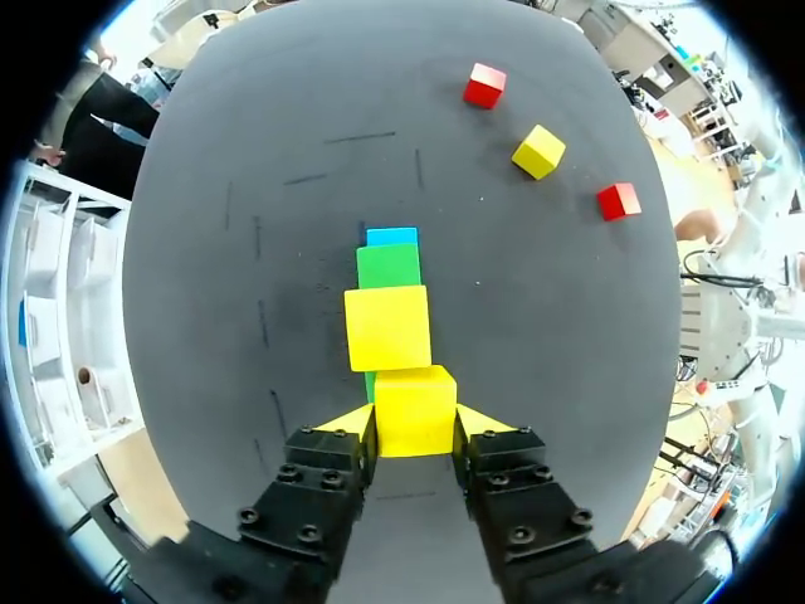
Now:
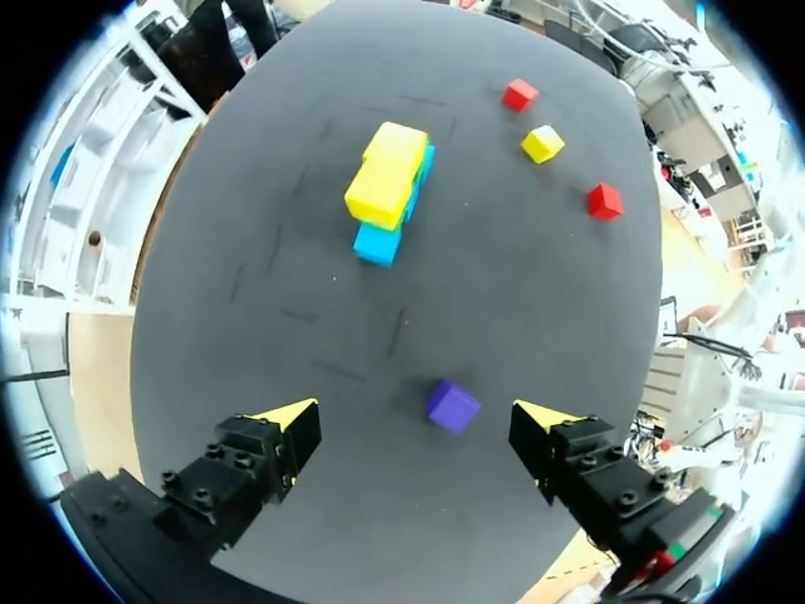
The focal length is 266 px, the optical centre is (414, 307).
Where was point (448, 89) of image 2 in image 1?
[390, 107]
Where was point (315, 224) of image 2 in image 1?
[311, 376]
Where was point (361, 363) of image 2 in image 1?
[427, 484]
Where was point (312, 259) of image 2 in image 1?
[330, 416]
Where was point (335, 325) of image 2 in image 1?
[387, 466]
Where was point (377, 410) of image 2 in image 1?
[456, 508]
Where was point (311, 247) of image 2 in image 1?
[321, 403]
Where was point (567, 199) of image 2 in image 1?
[579, 210]
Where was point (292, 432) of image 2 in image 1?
on the gripper
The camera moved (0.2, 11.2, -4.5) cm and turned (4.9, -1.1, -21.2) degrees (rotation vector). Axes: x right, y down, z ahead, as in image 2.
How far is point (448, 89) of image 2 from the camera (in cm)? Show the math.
Same point in image 1: (390, 107)
Lens distortion: too large to triangulate
Estimated depth ≈ 24.1 cm
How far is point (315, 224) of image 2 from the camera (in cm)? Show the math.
Same point in image 1: (311, 376)
Lens distortion: too large to triangulate
Estimated depth ≈ 22.5 cm
